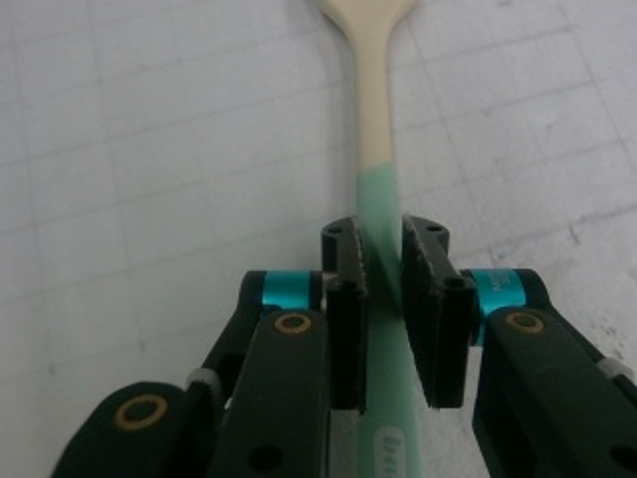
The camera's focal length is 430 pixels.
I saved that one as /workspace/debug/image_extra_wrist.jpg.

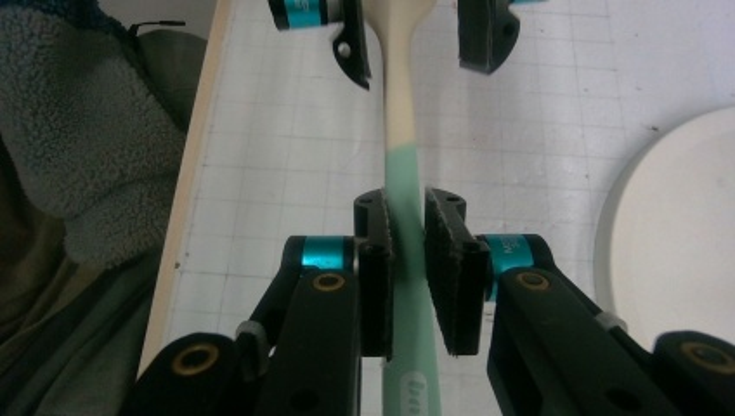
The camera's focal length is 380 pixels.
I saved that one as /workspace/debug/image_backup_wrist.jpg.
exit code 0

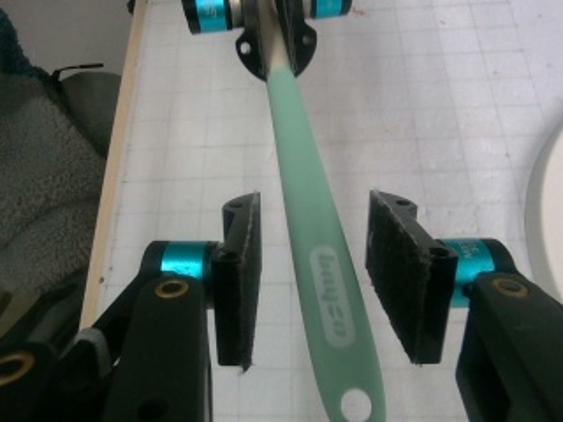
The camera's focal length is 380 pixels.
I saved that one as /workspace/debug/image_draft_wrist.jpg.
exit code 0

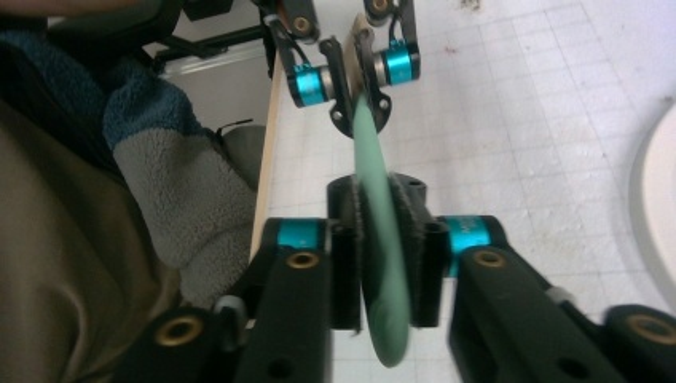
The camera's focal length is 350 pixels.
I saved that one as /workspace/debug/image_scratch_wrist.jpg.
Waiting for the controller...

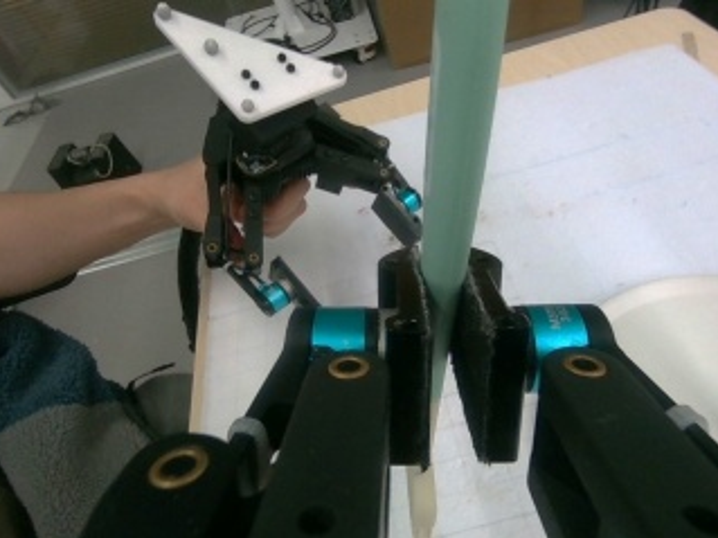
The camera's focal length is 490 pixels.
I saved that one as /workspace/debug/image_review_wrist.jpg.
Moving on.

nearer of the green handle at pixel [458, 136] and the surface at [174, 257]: The green handle at pixel [458, 136].
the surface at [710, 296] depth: 29.7 cm.
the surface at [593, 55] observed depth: 54.0 cm.
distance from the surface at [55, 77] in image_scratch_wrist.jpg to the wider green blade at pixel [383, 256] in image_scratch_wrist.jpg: 35.3 cm.
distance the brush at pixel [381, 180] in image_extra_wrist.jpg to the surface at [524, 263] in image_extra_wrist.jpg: 4.8 cm.
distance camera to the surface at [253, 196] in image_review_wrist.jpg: 28.6 cm.
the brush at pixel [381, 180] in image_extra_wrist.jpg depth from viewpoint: 10.2 cm.
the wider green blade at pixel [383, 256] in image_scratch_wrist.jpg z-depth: 8.2 cm.
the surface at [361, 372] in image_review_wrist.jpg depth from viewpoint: 6.8 cm.
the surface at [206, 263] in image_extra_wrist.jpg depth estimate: 11.9 cm.
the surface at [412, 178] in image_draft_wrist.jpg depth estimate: 20.5 cm.
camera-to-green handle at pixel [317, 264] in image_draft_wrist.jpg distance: 9.6 cm.
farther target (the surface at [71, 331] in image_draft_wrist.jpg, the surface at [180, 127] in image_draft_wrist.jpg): The surface at [71, 331] in image_draft_wrist.jpg.
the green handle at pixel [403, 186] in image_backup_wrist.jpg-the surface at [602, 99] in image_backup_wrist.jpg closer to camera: The green handle at pixel [403, 186] in image_backup_wrist.jpg.
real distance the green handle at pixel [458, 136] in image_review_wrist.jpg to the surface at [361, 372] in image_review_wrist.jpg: 3.8 cm.
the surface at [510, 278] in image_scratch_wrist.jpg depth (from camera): 6.2 cm.
